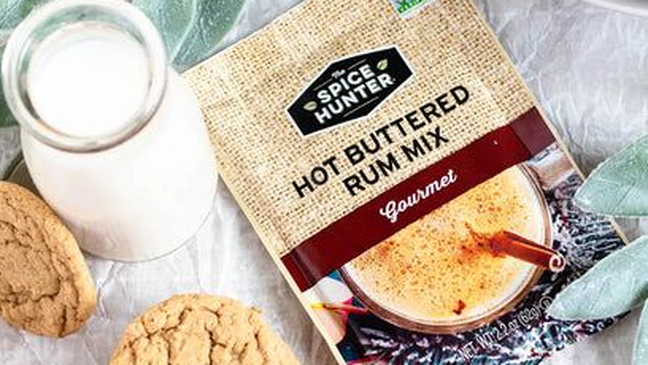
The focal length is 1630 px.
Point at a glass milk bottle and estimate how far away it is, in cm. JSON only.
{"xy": [108, 127], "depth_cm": 50.9}
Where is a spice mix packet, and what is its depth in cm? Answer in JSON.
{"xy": [405, 188], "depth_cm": 59.5}
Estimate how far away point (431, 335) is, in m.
0.591
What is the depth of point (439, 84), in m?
0.597
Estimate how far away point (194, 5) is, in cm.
58.2
